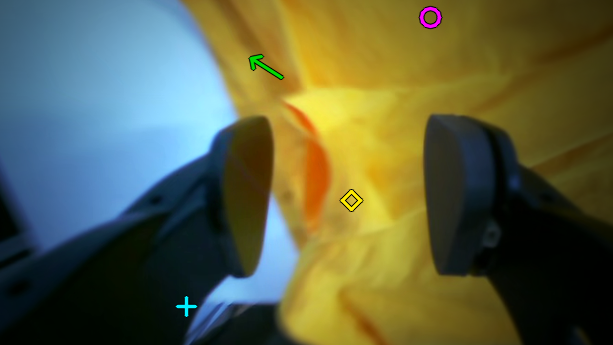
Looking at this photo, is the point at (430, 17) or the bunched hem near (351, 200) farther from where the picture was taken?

the bunched hem near (351, 200)

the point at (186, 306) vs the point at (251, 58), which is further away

the point at (251, 58)

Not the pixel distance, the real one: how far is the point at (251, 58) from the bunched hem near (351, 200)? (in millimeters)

~94 millimetres

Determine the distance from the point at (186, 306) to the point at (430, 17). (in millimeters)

~142 millimetres

